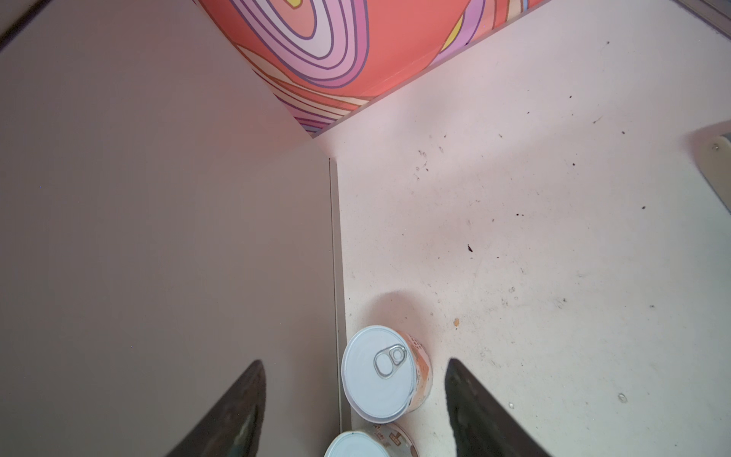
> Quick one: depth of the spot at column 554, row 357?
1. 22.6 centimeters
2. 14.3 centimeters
1
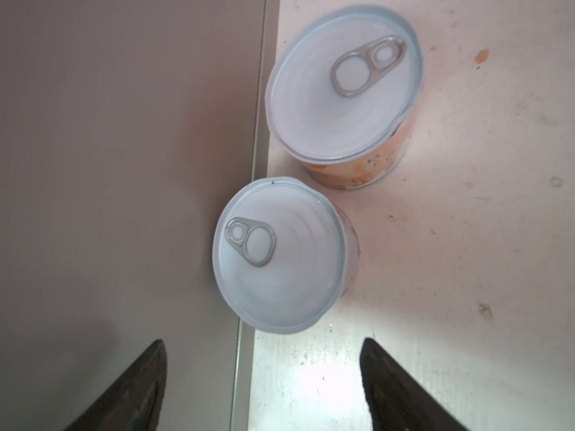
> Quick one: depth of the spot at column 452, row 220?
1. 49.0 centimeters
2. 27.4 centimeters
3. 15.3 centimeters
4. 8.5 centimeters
3
